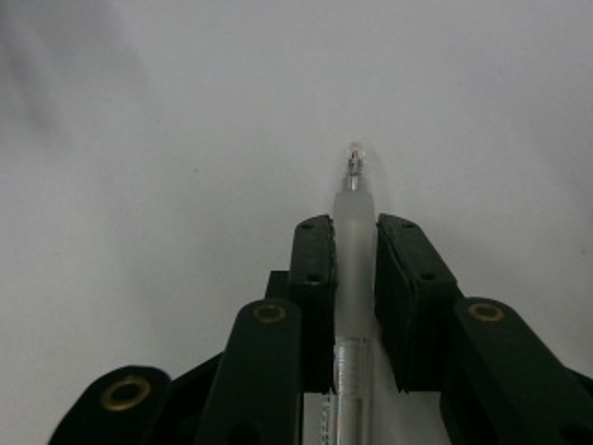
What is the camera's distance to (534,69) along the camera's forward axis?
0.392ft

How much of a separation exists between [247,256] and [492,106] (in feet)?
0.28

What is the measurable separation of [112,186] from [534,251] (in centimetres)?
12.9

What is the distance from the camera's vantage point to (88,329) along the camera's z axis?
4.78 inches

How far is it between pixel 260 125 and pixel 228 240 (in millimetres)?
39

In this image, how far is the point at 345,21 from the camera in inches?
5.37

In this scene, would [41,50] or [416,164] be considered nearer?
[416,164]

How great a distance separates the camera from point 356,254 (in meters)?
0.09

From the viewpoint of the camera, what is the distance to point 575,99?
115 mm

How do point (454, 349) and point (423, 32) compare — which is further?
point (423, 32)

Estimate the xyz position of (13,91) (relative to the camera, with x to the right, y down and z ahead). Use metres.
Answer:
(-0.103, -0.048, 0.153)

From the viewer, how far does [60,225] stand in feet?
0.44

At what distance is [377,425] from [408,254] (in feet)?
0.13

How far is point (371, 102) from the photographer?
0.413 feet

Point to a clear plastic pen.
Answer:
[353,199]

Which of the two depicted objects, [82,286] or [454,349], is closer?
[454,349]

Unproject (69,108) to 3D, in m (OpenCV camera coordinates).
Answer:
(-0.080, -0.040, 0.146)

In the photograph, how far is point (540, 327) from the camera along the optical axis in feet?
0.33
